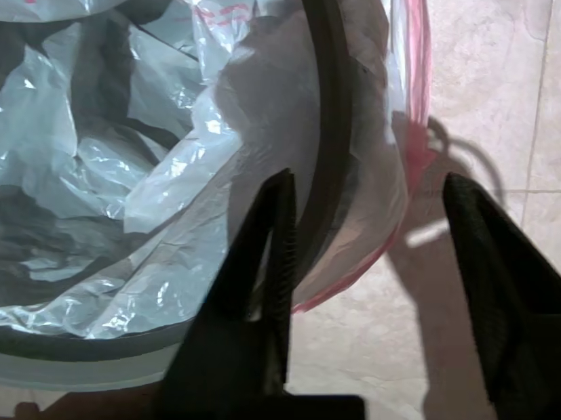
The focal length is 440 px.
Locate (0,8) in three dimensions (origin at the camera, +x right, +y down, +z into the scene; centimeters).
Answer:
(-14.4, -10.5, 24.5)

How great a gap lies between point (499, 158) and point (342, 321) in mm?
266

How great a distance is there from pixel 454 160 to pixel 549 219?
0.132m

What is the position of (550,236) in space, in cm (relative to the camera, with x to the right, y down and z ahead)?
(30.9, 3.1, 46.0)

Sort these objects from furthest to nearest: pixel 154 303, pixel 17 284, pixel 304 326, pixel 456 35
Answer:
pixel 304 326 > pixel 456 35 > pixel 17 284 > pixel 154 303

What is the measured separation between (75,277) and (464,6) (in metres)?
0.393

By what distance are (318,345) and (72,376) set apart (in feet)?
1.202

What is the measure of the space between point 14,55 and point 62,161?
0.059m

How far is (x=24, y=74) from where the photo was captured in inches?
9.99

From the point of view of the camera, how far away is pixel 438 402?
562 mm

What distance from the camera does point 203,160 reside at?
225 mm

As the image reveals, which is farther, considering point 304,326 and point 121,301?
point 304,326

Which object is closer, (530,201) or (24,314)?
(24,314)

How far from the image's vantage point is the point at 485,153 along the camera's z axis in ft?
1.436

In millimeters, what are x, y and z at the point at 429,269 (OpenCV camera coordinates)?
(176, 70, 493)

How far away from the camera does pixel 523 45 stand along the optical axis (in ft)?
1.297

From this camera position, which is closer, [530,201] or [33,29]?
[33,29]

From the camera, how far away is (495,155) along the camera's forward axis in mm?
437

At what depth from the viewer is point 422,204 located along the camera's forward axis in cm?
46.8

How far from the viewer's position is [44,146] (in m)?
0.260

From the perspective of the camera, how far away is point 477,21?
0.394 meters

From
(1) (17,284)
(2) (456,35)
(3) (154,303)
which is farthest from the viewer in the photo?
(2) (456,35)

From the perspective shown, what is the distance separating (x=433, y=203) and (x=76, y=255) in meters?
0.353
